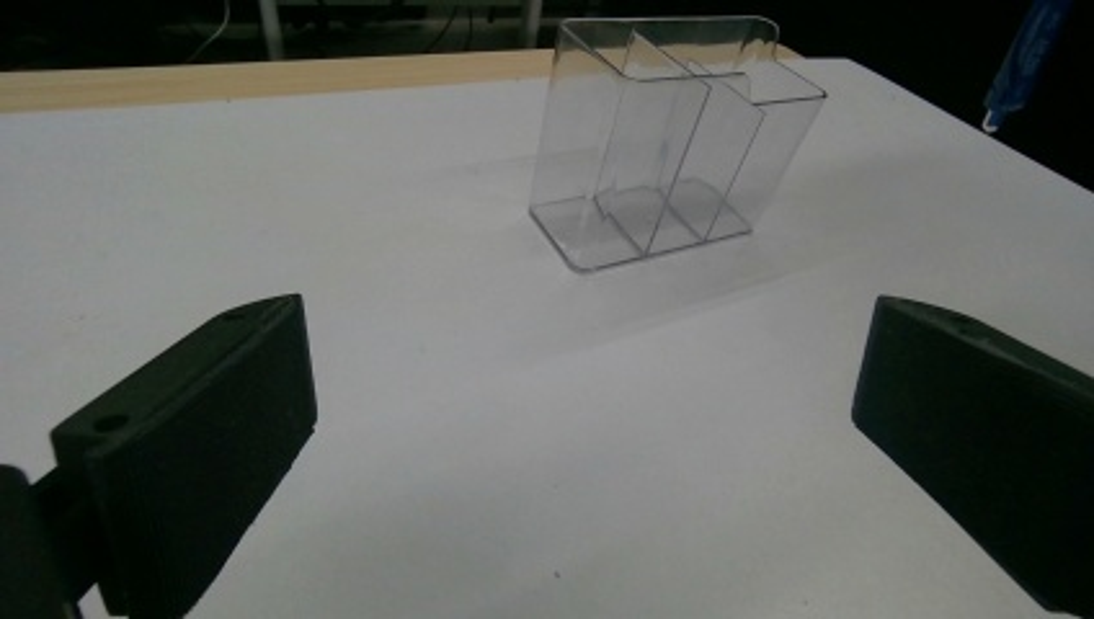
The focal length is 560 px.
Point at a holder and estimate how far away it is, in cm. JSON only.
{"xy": [672, 137], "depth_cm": 24.4}
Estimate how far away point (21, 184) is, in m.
0.266
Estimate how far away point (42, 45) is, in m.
1.384
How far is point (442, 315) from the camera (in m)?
0.250
